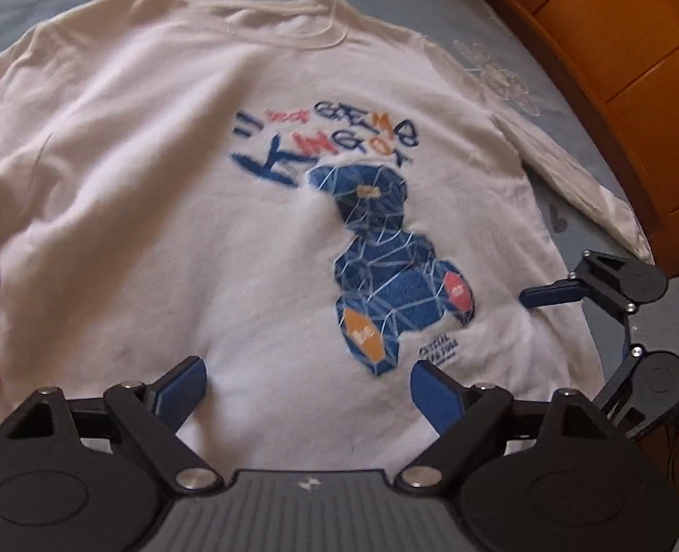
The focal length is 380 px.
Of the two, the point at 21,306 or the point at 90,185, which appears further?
the point at 90,185

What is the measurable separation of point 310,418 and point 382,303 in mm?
75

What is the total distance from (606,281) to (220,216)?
272 millimetres

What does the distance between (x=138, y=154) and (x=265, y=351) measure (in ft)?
0.384

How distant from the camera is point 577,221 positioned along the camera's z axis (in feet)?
1.297

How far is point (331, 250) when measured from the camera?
205 millimetres

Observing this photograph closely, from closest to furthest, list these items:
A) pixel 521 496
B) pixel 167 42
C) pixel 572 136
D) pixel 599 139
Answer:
pixel 521 496 < pixel 167 42 < pixel 572 136 < pixel 599 139

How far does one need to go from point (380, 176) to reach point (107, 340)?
185mm

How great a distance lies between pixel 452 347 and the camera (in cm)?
22.2

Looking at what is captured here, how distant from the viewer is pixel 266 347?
0.168 m

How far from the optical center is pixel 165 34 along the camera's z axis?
0.677 feet

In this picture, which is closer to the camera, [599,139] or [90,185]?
[90,185]

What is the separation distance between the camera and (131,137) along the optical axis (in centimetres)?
17.1

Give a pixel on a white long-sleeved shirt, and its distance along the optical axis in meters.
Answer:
(149,216), 0.163 meters

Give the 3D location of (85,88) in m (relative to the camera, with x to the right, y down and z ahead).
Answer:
(-0.144, -0.109, 0.166)

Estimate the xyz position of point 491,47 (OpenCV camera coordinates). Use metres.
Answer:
(0.257, -0.372, 0.516)

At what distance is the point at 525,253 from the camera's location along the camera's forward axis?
0.989 ft

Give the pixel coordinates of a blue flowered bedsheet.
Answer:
(4,5)

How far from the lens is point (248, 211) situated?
19.1 cm
